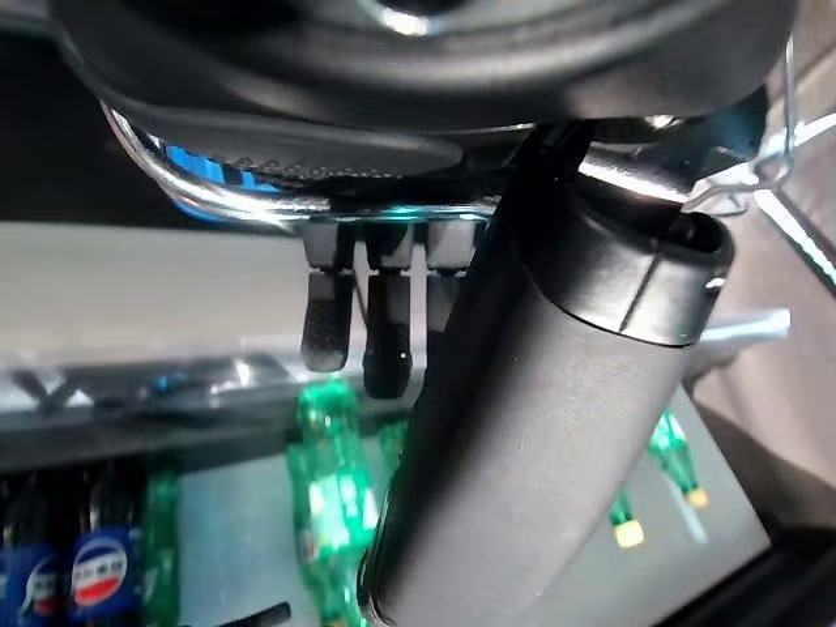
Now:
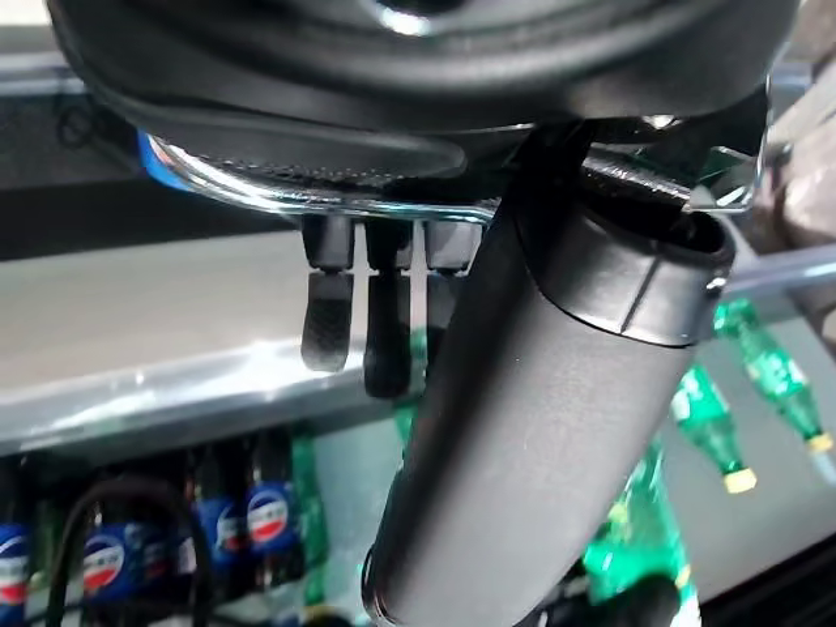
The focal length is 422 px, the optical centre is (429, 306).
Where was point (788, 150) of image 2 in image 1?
hidden
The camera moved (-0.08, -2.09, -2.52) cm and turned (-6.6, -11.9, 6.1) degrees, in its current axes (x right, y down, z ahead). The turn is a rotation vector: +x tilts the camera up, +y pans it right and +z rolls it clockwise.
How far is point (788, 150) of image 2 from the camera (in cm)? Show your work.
Same point in image 1: hidden, so can't triangulate
Depth by eye ~ 73.7 cm
